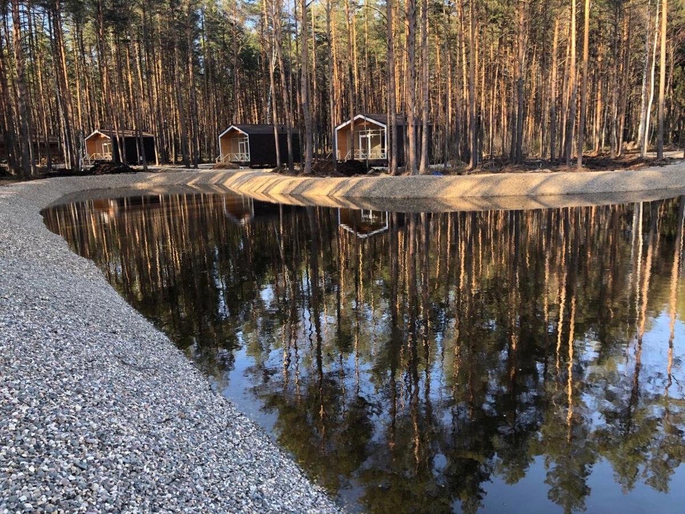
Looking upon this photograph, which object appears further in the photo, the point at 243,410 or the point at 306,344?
the point at 306,344

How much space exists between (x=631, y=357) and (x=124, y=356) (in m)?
6.55

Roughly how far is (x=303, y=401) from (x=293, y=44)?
58.1 meters

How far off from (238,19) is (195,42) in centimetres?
755

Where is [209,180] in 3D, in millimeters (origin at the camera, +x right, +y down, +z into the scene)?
(-9977, -5772, 39500)

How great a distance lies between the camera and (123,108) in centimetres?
5328

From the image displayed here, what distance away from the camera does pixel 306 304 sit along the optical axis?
387 inches

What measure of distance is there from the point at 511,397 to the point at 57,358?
513 cm

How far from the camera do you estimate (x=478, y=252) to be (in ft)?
43.8

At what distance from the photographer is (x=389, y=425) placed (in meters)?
5.54

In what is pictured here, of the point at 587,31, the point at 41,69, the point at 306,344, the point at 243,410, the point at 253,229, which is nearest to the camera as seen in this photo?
the point at 243,410

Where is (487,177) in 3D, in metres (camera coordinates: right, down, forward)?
(7.39, -4.05, 26.72)

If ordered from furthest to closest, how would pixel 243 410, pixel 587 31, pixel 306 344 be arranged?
pixel 587 31 → pixel 306 344 → pixel 243 410

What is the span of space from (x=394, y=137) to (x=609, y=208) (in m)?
12.9

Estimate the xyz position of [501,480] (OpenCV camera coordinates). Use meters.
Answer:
(1.41, 1.98, 4.66)

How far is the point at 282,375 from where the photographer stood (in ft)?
22.6

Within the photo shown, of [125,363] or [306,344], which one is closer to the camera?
[125,363]

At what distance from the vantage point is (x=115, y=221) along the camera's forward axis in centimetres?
2103

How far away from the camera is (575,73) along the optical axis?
2750 cm

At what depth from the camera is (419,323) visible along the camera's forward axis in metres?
8.52

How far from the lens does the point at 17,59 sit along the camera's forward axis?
96.2 feet

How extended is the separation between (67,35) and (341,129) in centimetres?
3512

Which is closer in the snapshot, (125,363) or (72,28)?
(125,363)
